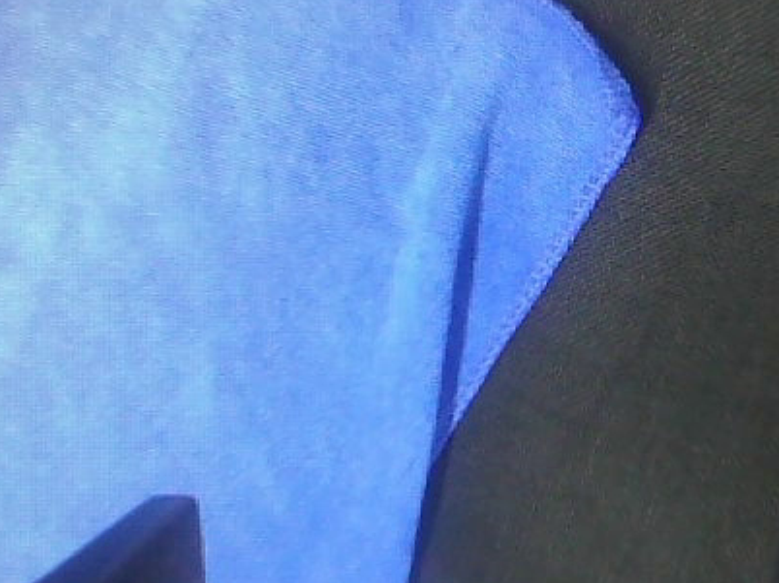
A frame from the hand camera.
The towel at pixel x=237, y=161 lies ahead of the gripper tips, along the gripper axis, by 17.7 centimeters.
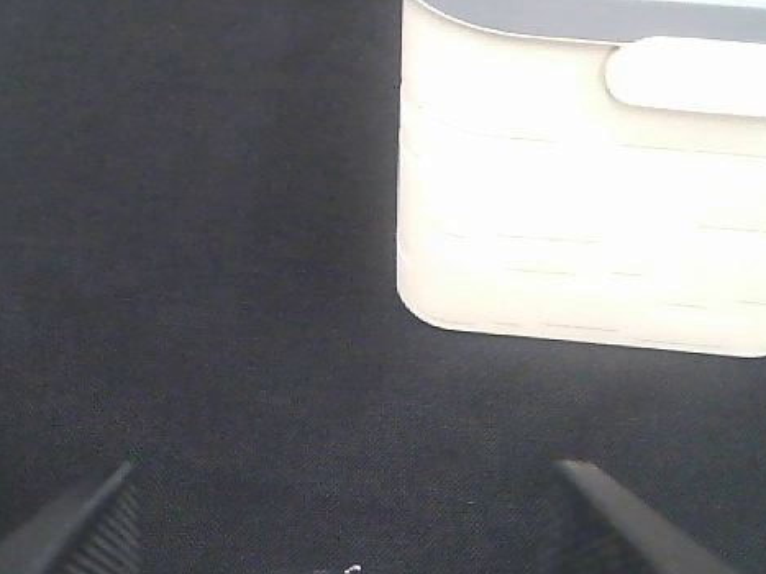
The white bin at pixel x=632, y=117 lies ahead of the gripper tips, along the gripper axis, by 21.3 centimeters.
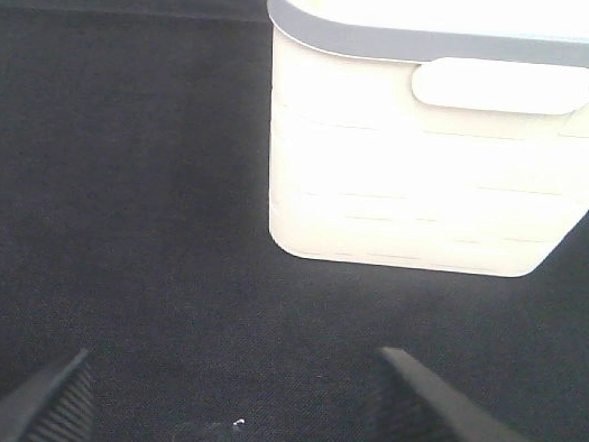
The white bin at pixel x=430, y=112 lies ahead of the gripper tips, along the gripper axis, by 21.3 centimeters.
